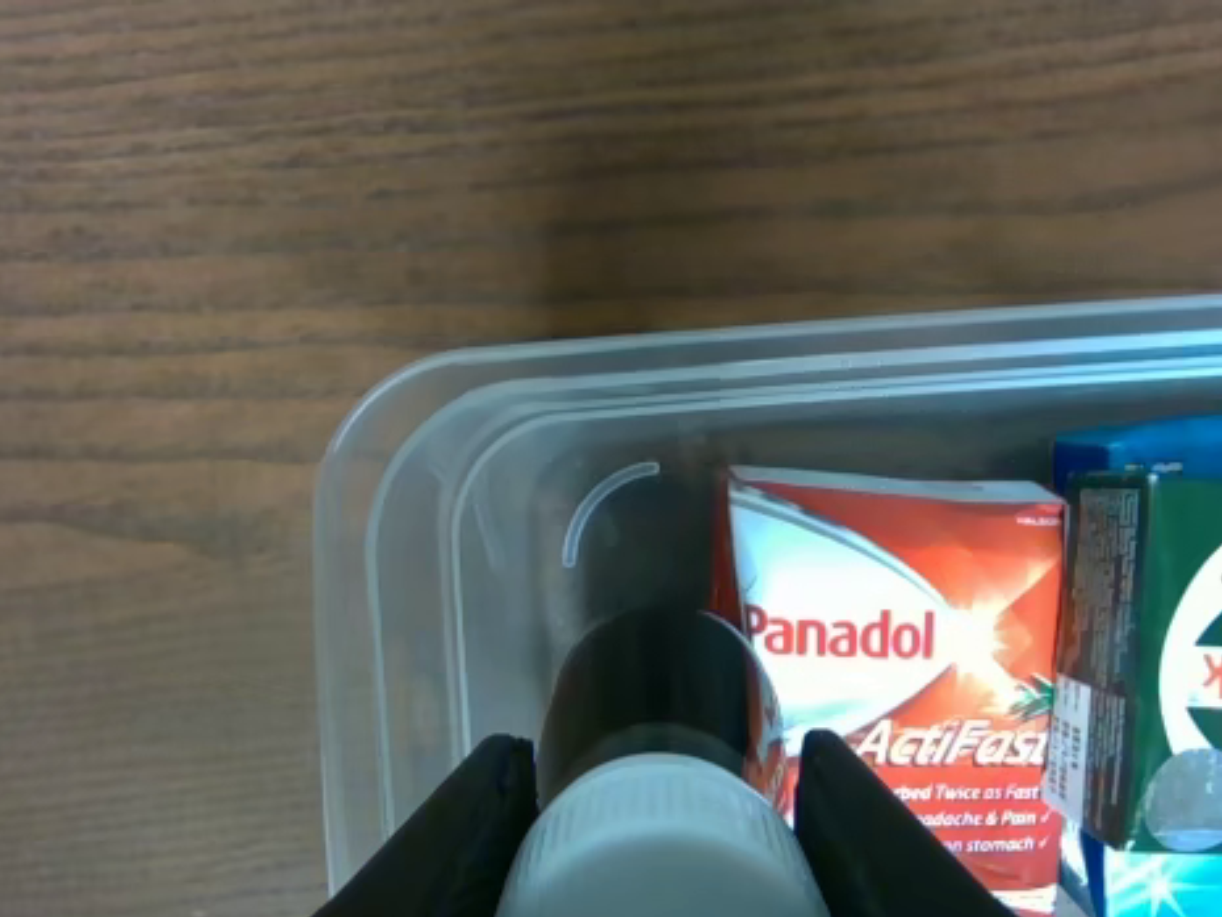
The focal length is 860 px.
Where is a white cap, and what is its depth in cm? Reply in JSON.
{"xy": [663, 857], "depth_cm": 7.4}
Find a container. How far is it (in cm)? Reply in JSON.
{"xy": [521, 463], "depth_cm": 19.6}
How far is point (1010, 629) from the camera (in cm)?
15.8
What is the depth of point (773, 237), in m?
0.195
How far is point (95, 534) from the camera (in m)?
0.197
